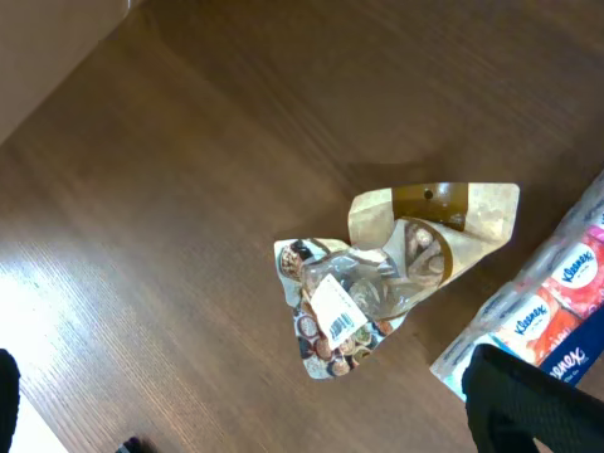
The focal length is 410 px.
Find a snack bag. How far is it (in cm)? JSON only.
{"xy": [425, 227], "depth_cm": 35.1}
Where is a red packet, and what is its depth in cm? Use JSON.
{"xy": [590, 276], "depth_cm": 31.2}
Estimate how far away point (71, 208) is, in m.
0.46
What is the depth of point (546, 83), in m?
0.40
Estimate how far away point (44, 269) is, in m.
0.45
